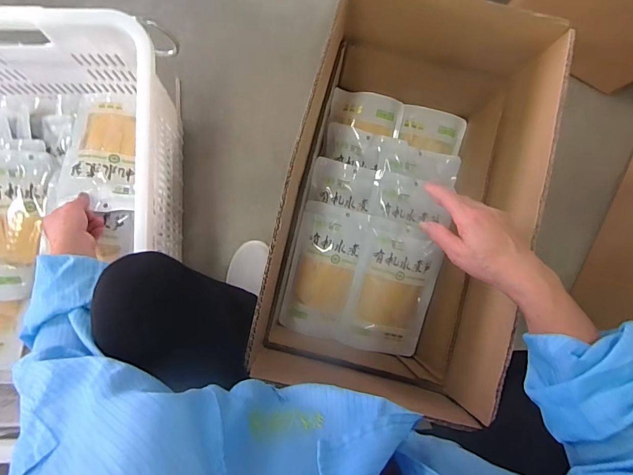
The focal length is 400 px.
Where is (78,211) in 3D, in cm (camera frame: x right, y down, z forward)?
(-33.4, -3.6, 56.8)

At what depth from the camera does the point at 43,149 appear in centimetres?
69.1

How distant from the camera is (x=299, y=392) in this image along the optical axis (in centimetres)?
39.7

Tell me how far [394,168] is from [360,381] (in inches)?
15.71

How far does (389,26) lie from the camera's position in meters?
0.605

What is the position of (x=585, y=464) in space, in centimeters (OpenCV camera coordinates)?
(25.2, 21.3, 38.0)

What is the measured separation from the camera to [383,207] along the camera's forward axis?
2.556ft

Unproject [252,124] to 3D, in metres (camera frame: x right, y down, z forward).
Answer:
(-0.134, -0.235, 0.838)

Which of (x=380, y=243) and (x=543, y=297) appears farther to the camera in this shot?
(x=380, y=243)

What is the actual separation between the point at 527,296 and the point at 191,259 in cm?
62.5

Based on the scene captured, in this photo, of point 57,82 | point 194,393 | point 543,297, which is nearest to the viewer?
point 194,393

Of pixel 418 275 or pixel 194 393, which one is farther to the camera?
pixel 418 275

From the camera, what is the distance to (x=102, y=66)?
66.4 centimetres

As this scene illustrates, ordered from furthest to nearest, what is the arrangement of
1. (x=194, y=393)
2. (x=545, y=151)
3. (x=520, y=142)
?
(x=520, y=142) > (x=545, y=151) > (x=194, y=393)

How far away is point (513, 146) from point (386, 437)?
520mm

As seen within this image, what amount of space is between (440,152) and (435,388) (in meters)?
0.456

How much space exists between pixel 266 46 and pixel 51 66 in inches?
15.85

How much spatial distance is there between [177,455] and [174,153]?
0.583 metres

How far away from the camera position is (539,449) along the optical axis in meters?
0.455

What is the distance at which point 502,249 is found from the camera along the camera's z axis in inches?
16.00

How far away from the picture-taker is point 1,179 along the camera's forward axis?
650 millimetres

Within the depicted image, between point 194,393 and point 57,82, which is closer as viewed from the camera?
point 194,393

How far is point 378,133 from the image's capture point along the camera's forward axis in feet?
2.683
